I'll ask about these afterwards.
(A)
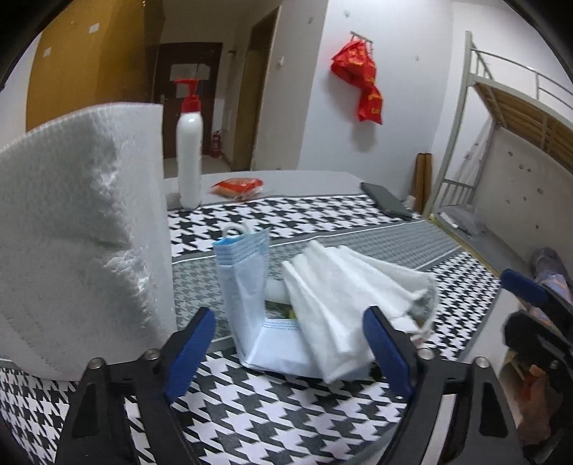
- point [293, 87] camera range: 122.5 cm
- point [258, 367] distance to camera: 13.6 cm
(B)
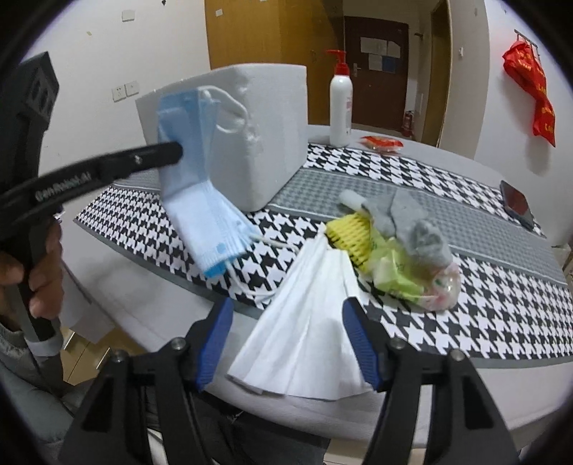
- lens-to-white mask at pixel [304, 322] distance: 14.6 cm
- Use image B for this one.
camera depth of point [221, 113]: 17.0 cm
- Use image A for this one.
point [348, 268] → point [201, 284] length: 13.7 cm
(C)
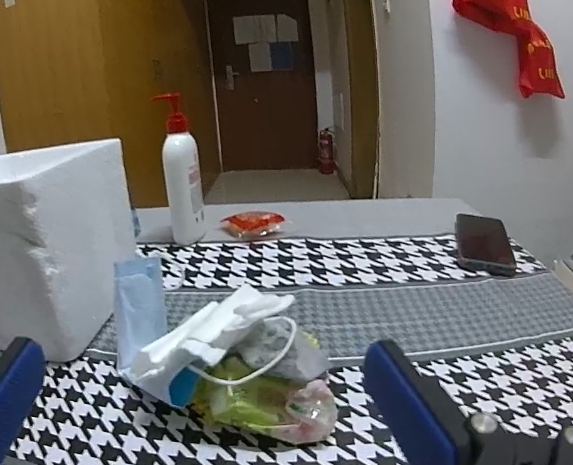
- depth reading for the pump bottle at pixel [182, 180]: 46.9 cm
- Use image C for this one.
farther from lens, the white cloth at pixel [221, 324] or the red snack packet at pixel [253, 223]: the red snack packet
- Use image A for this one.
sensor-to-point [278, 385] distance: 13.5 cm
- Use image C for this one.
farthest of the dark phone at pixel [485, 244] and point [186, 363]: the dark phone at pixel [485, 244]
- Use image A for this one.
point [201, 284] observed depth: 20.0 cm
